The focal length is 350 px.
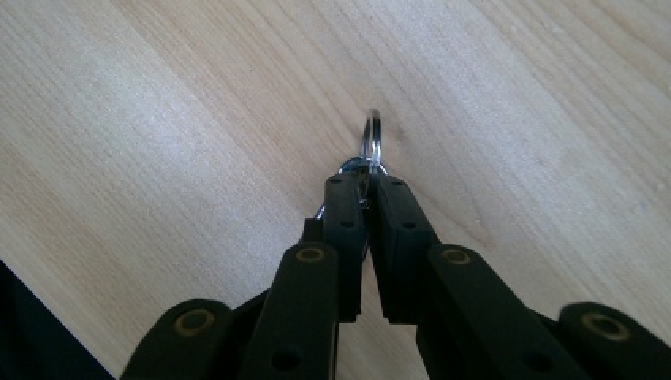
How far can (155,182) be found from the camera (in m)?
0.120

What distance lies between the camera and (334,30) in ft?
0.382

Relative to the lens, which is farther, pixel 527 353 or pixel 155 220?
pixel 155 220

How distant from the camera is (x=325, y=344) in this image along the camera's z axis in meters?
0.050

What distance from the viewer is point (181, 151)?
0.391 feet

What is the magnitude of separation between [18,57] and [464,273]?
156 millimetres

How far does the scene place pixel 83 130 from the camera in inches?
4.68

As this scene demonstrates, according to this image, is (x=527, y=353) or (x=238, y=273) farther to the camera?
(x=238, y=273)

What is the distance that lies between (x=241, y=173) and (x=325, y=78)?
0.143 feet

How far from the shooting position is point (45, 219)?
12.1cm

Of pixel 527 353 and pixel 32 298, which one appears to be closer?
pixel 527 353

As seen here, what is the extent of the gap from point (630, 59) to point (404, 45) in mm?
77

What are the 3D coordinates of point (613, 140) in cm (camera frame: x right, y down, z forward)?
(9.6, -1.7, 11.8)

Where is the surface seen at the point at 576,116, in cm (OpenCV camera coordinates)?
(8.3, -2.5, 11.7)

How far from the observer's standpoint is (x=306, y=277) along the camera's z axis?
0.065 meters

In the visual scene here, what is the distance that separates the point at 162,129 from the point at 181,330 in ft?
0.280

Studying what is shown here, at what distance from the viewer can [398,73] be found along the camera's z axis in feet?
0.384
